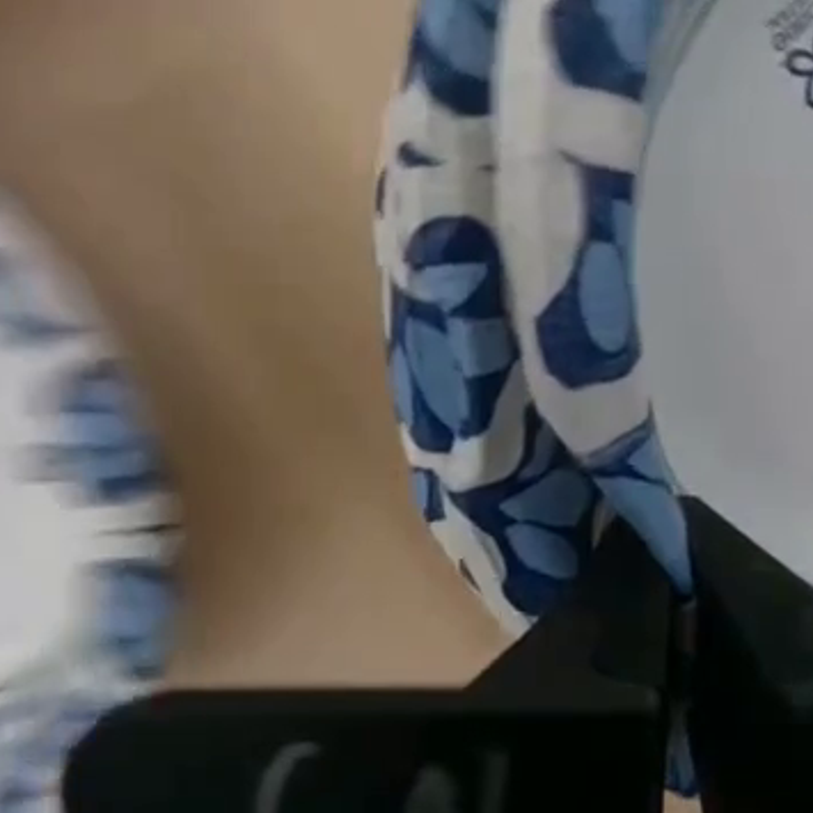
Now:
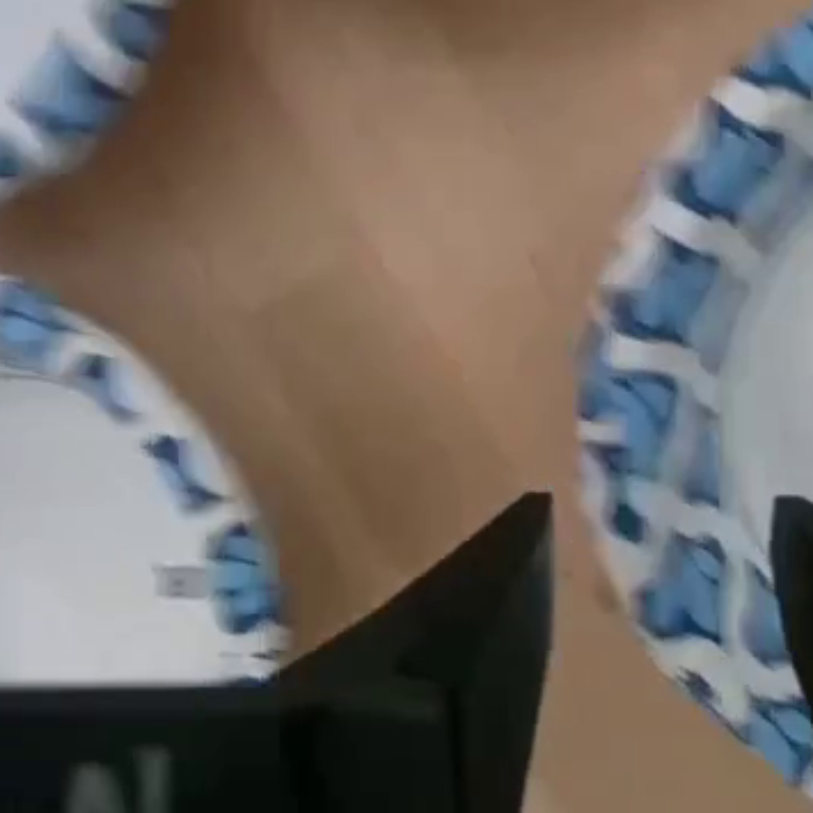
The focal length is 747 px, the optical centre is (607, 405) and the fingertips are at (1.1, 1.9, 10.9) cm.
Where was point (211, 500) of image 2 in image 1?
[54, 333]
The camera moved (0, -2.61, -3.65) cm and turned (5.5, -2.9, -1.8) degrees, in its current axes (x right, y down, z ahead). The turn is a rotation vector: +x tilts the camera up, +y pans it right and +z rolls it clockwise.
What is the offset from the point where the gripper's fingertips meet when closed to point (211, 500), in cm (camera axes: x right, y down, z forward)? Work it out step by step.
Same point in image 1: (54, 333)
Lens distortion: small
With the camera's turn undone = (54, 333) rotated by (-5.5, 2.9, 1.8) degrees = (115, 390)
Disparity in y = 390 - 500 = -110 px
Pixels from centre = 390 - 405 = -15 px
Depth = (focal length × move down - pixels from centre × move ahead) / disparity = (747 × (-2.61) - (-15) × (-3.65)) / (-110) = (-1949.67 - 54.75) / (-110) = -2004.42 / (-110) = 18.2 cm
Right of the camera = (x - centre x) × depth / focal length = (211 - 607) × 18.2 / 747 = -9.6 cm
Down from the camera = (y - centre y) × depth / focal length = (500 - 405) × 18.2 / 747 = 2.3 cm
Offset = (right, down, depth) - fingertips = (-9.6, 2.3, 18.2) - (1.1, 1.9, 10.9) = (-10.7, 0.4, 7.3) cm
Would closing now pinch that exact spot? no
